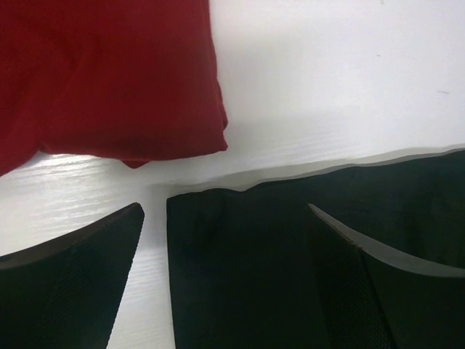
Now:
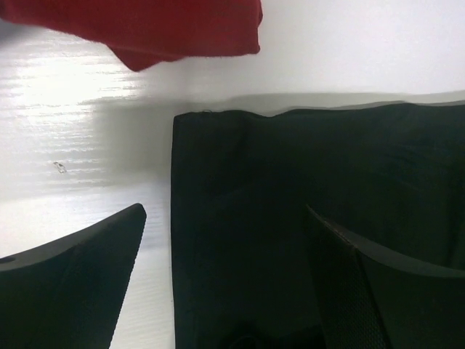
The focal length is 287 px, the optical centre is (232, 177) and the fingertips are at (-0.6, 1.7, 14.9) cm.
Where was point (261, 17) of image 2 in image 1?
[226, 123]
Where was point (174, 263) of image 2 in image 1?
[174, 320]
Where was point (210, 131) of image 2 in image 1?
[195, 207]
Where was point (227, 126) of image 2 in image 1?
[209, 202]
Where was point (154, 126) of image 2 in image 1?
[150, 208]
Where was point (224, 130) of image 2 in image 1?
[207, 205]
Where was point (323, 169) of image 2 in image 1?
[293, 226]
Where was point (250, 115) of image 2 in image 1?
[227, 191]
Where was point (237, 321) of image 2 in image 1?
out of view
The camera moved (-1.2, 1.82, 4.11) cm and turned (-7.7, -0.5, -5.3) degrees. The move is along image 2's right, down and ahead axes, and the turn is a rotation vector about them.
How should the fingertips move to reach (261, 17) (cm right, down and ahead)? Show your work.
In image 1: (226, 123)
Lens distortion: small
Without the rotation = (226, 123) rotated by (7.7, 0.5, 5.3) degrees = (235, 82)
Disparity in y = 82 − 17 = 65 px
Pixels from centre = 82 − 177 = -95 px
Depth = (focal length × move down − pixels from centre × move ahead) / disparity = (287 × 1.82 − (-95) × 4.11) / 65 = (522.34 − (-390.45)) / 65 = 912.79 / 65 = 14.0 cm
Right of the camera = (x − centre x) × depth / focal length = (261 − 232) × 14.0 / 287 = 1.4 cm
Down from the camera = (y − centre y) × depth / focal length = (17 − 177) × 14.0 / 287 = -7.8 cm
Offset = (right, down, depth) − fingertips = (1.4, -7.8, 14.0) − (-0.6, 1.7, 14.9) = (2.0, -9.5, -0.9) cm
Between the fingers? no
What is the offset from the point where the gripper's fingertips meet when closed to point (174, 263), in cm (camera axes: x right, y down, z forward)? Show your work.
In image 1: (174, 320)
Lens distortion: small
Without the rotation = (174, 320) rotated by (7.7, 0.5, 5.3) degrees = (169, 269)
Disparity in y = 269 − 263 = 6 px, too small to triangulate
Estimated depth ≈ 18.9 cm
Right of the camera = (x − centre x) × depth / focal length = (174 − 232) × 18.9 / 287 = -3.8 cm
Down from the camera = (y − centre y) × depth / focal length = (263 − 177) × 18.9 / 287 = 5.7 cm
Offset = (right, down, depth) − fingertips = (-3.8, 5.7, 18.9) − (-0.6, 1.7, 14.9) = (-3.2, 4.0, 4.0) cm
Between the fingers? no
